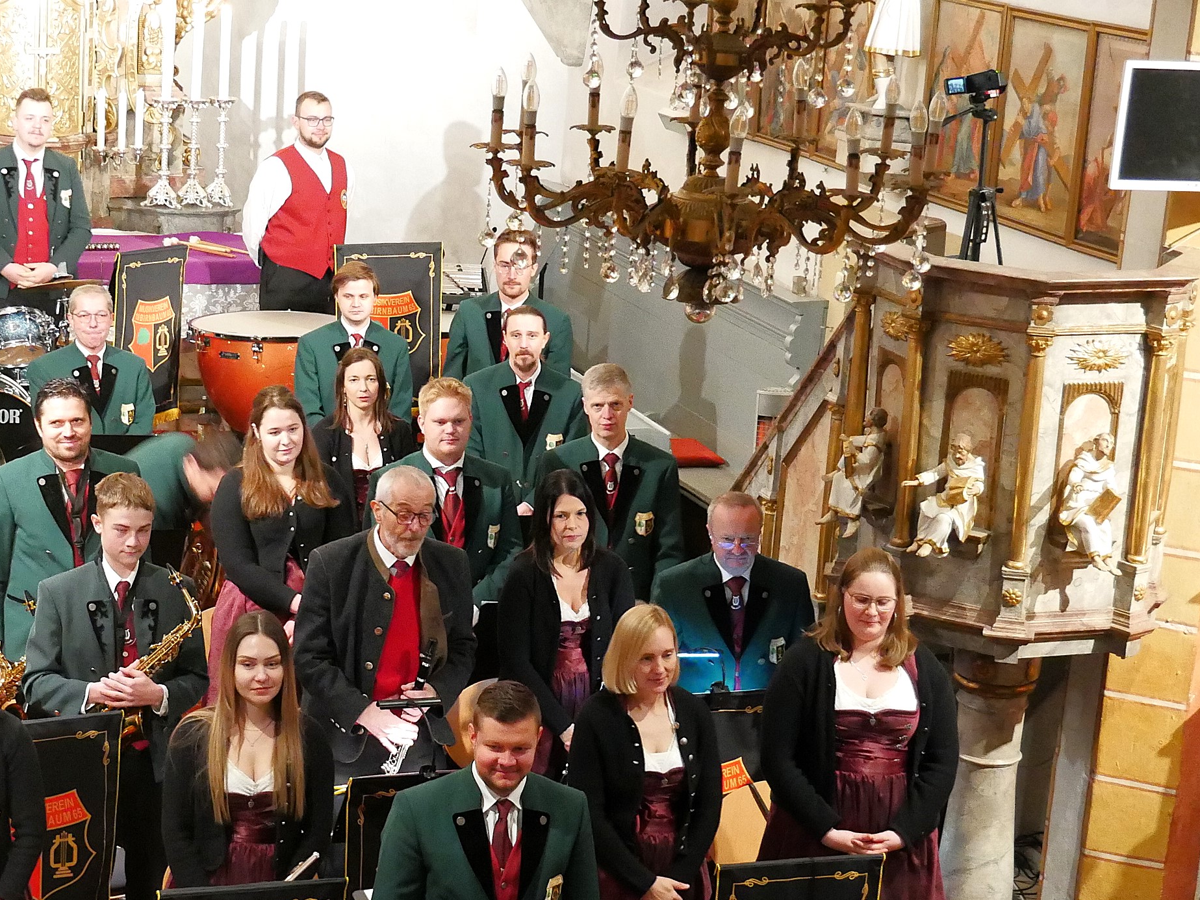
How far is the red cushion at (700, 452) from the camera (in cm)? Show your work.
Opposite edges: (675, 458), (724, 458)
Physical span ≈ 23.0 cm
Apparent span = 724 − 675 = 49 px
Focal length ≈ 2130 px
Distance from the camera = focal length × physical span / apparent span = 2130 × 23.0 / 49 = 999.8 cm
